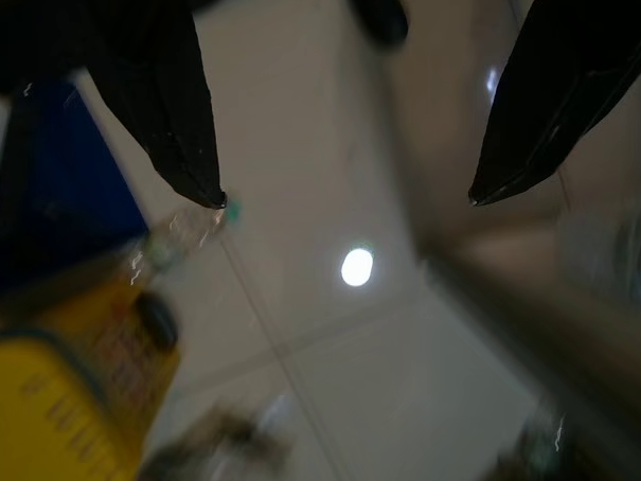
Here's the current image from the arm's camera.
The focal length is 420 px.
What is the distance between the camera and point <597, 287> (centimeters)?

It's about 33.5 cm away.

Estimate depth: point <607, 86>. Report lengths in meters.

It's roughly 0.071 m from the lens.

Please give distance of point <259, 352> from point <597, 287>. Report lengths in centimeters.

Around 55.6 cm, point to point.

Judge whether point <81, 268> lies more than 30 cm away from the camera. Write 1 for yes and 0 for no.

1

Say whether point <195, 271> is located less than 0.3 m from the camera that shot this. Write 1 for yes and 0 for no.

0

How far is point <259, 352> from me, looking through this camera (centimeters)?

That's 74.8 cm.

